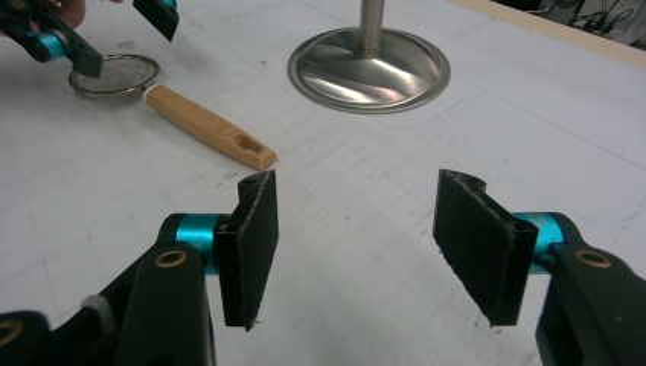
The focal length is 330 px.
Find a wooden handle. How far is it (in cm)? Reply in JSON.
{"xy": [191, 118], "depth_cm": 23.9}
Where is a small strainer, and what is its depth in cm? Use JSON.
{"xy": [128, 70], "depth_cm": 31.5}
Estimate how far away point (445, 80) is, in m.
0.287
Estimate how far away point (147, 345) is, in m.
0.047
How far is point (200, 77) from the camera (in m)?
0.306
